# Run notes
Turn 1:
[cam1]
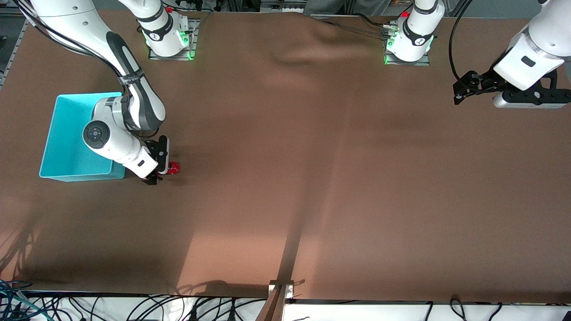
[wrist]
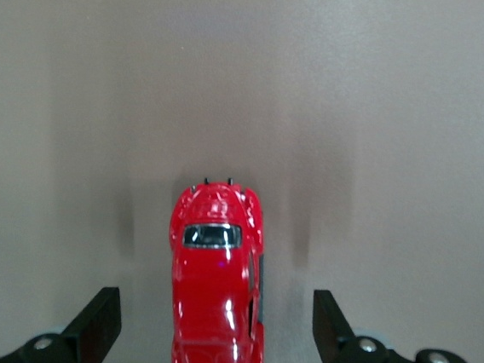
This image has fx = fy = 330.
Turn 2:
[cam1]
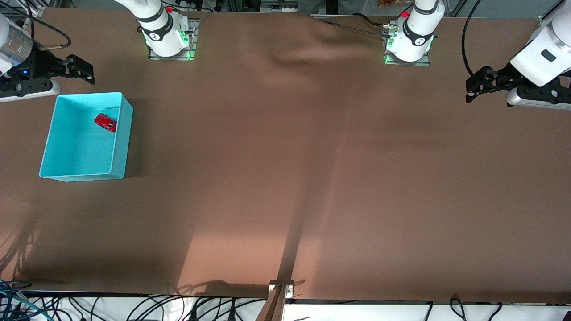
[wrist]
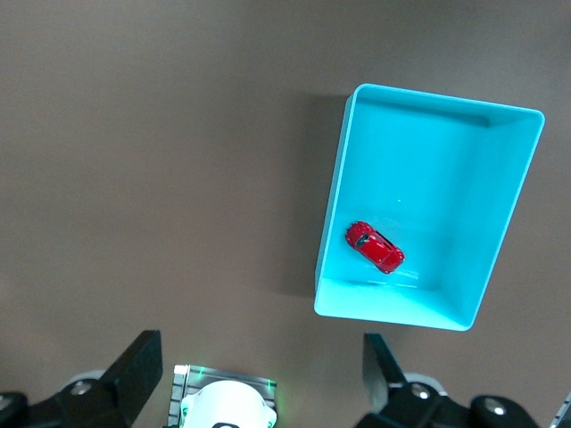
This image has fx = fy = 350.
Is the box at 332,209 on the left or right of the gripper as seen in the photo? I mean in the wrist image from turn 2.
Right
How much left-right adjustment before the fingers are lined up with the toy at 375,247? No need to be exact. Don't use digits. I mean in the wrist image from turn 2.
Thirteen centimetres to the right
